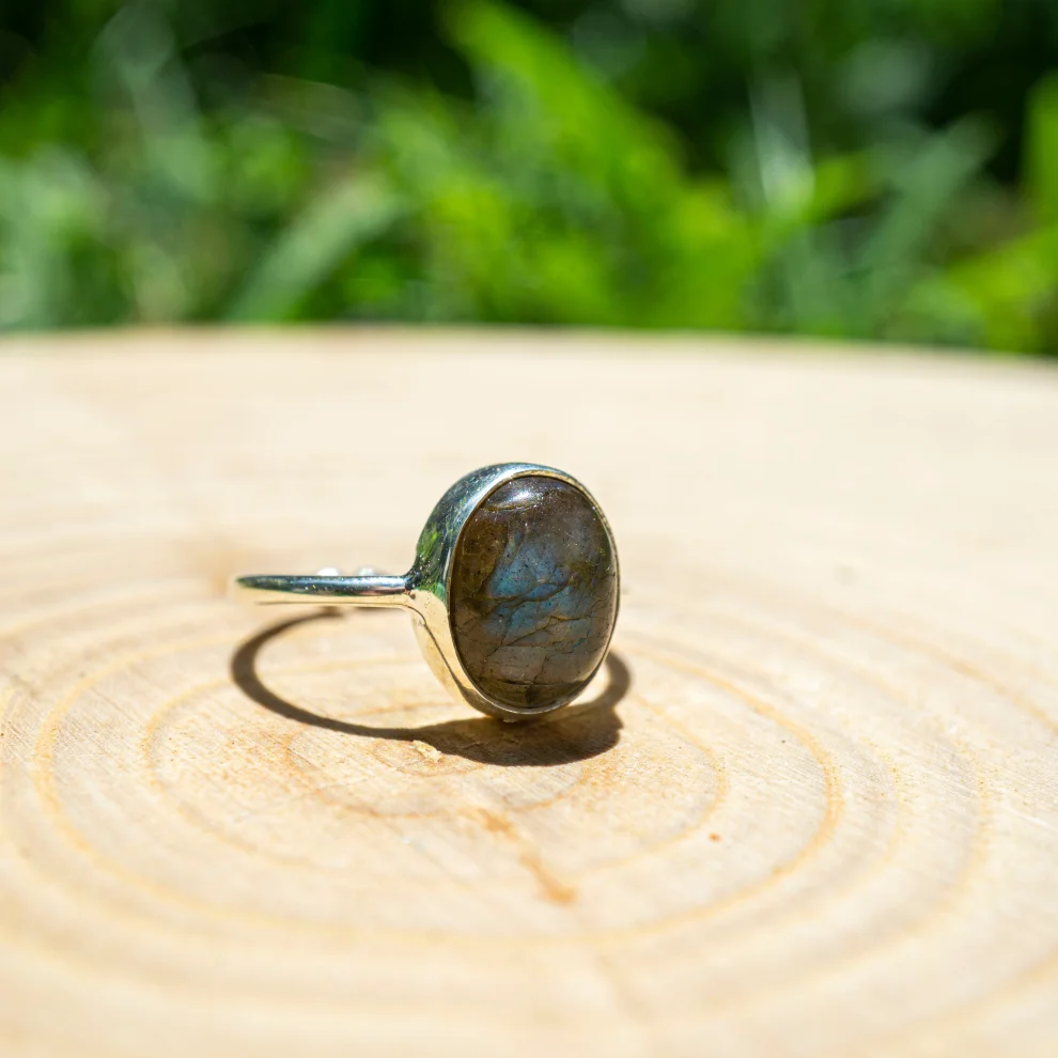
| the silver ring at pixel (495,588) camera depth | 11.2 cm |
